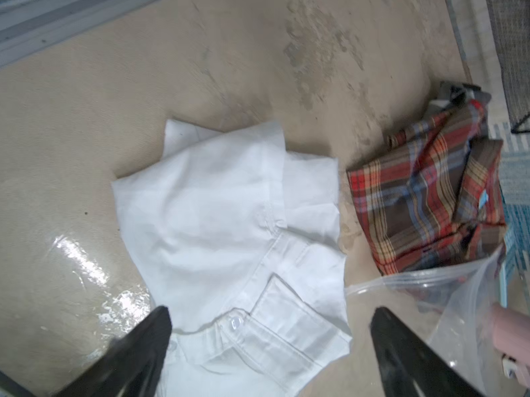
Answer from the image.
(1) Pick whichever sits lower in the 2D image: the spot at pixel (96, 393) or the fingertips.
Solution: the spot at pixel (96, 393)
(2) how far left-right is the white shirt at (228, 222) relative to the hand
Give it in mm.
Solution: 48 millimeters to the left
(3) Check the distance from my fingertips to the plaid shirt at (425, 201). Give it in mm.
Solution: about 301 millimeters
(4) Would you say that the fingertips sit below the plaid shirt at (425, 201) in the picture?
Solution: yes
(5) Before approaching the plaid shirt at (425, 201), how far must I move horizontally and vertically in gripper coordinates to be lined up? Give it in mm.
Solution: 206 millimeters to the right and 64 millimeters down
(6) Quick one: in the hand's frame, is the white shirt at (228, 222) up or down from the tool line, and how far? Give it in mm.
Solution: 35 millimeters down
